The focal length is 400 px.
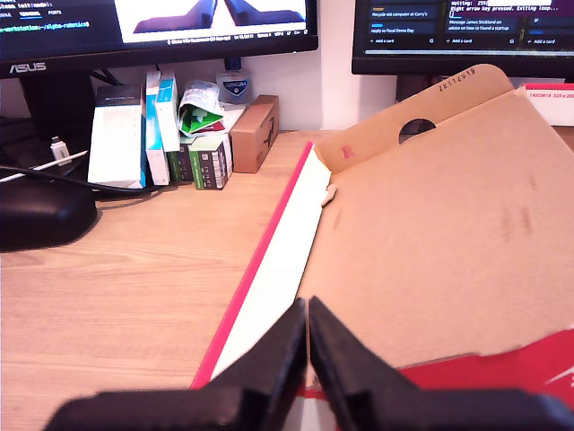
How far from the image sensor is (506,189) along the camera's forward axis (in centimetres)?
26.3

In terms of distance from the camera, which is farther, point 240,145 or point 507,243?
point 240,145

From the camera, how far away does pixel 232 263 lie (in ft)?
1.151

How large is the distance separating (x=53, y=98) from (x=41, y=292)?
31.5cm

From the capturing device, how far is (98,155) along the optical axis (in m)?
0.443

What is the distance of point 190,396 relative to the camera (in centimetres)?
5.7

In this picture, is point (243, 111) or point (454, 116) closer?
point (454, 116)

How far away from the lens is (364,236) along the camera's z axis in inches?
12.31

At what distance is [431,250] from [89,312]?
0.826 ft

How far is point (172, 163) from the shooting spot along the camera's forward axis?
0.458 metres

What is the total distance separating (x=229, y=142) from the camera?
47.9cm

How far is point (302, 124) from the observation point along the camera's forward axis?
0.628 m

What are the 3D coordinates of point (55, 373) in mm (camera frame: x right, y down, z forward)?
(-155, 97, 262)

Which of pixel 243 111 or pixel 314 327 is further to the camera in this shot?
pixel 243 111

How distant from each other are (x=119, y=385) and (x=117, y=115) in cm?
32.0

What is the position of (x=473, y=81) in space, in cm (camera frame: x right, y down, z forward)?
(15.9, -12.9, 36.8)

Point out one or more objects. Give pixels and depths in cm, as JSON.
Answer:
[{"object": "mouse", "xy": [40, 216], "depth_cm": 36.6}]

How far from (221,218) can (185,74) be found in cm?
27.4
